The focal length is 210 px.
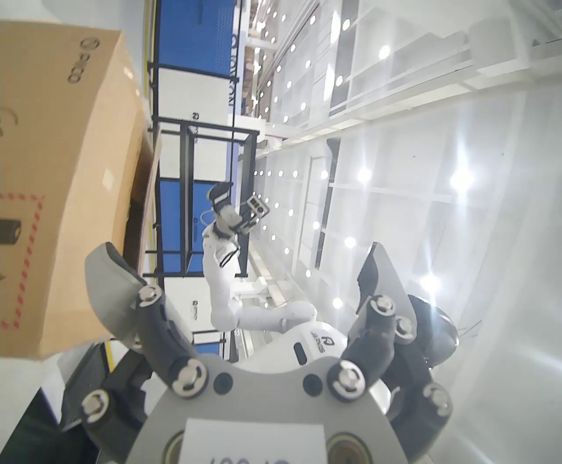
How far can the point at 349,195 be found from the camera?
569.2cm

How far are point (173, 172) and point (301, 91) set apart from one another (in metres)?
5.709

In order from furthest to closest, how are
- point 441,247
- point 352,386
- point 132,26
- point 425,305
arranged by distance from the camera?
point 441,247 > point 132,26 > point 425,305 > point 352,386

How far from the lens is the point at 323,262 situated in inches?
252.15

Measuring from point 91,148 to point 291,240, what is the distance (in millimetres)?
7740

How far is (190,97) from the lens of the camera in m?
2.587

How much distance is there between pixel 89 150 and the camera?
0.162 metres

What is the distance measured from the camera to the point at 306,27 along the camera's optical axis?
5.817 metres

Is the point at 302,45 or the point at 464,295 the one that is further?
the point at 302,45

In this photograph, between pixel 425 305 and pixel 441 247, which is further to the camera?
pixel 441 247

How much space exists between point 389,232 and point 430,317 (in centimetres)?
490.9

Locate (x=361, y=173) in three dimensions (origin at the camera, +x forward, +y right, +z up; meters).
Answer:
(5.418, 2.407, 1.615)

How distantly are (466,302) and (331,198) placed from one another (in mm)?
3949

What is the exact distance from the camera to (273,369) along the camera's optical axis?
0.520 m

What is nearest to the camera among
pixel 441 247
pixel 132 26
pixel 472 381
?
pixel 132 26

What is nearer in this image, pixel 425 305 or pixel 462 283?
pixel 425 305

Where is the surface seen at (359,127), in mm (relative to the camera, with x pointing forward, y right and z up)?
(5427, 2400, 2846)

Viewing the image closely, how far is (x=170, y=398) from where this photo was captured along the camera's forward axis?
54 mm

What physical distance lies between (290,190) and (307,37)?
463.4cm

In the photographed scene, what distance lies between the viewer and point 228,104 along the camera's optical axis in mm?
2705

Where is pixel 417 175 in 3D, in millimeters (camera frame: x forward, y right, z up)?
(4331, 3148, 1286)

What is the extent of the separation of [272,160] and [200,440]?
8728 mm

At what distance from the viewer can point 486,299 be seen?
10.880ft
